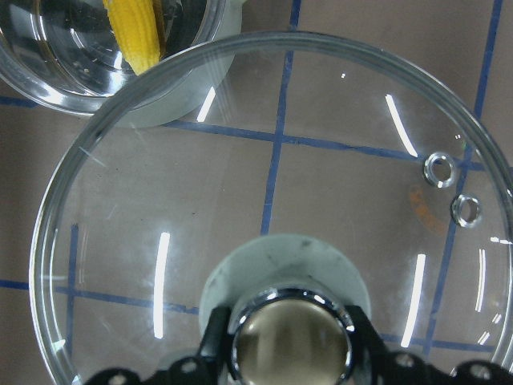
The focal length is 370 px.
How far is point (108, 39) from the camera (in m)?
0.42
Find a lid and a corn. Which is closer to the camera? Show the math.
Lid: pixel (325, 139), depth ≈ 44.8 cm
Corn: pixel (132, 20), depth ≈ 35.7 cm
Compare the depths: 35.7 < 44.8
Answer: corn
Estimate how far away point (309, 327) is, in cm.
12.2
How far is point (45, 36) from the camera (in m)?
0.39
